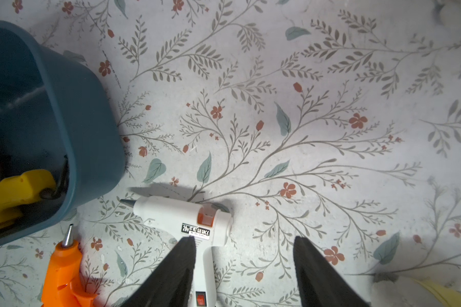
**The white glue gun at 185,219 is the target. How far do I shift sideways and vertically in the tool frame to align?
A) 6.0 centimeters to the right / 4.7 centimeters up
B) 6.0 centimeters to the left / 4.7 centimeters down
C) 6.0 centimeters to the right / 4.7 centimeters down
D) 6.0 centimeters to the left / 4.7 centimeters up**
B

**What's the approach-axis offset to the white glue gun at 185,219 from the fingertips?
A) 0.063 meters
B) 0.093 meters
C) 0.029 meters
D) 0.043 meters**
A

